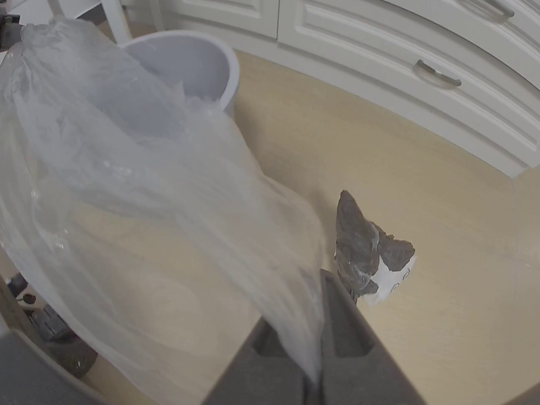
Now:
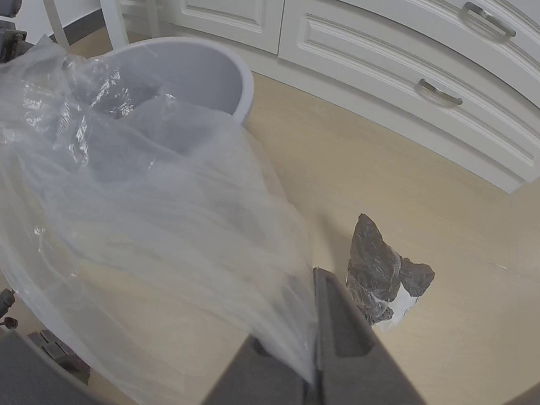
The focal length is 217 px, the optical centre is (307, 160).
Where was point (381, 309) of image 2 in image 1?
[364, 282]
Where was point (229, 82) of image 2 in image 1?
[221, 71]
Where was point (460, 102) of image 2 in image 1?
[459, 84]
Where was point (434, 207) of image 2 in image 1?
[431, 188]
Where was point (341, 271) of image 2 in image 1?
[331, 246]
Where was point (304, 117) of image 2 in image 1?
[304, 99]
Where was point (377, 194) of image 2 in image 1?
[373, 174]
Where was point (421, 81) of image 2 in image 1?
[418, 62]
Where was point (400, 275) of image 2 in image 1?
[378, 249]
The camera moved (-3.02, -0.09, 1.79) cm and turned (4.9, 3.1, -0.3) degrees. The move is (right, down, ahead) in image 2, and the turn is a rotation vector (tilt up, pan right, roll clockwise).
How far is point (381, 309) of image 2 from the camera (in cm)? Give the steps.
Same point in image 1: (364, 282)
Lens distortion: too large to triangulate
Depth by eye ~ 22.3 cm
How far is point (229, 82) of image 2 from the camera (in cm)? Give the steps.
Same point in image 1: (221, 71)
Lens distortion: too large to triangulate
Depth by eye ~ 22.9 cm
